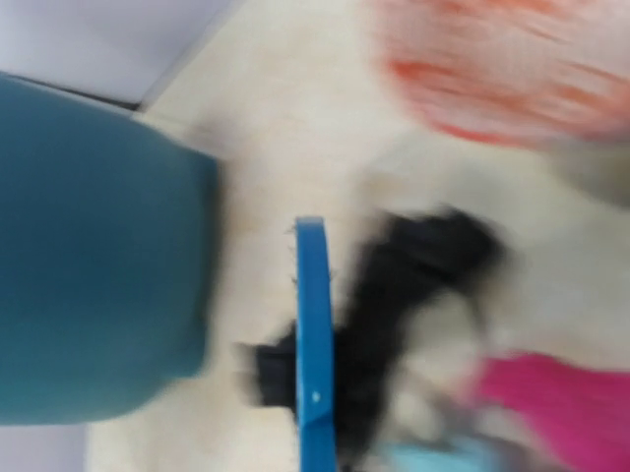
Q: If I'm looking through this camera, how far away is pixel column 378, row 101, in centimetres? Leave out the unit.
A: 21
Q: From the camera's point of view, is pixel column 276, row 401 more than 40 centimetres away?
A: No
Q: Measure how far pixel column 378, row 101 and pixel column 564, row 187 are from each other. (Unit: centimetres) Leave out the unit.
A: 10
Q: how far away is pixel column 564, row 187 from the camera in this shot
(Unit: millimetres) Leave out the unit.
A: 133
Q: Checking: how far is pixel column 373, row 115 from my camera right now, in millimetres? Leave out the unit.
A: 209
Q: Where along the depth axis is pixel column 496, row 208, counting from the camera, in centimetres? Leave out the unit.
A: 15
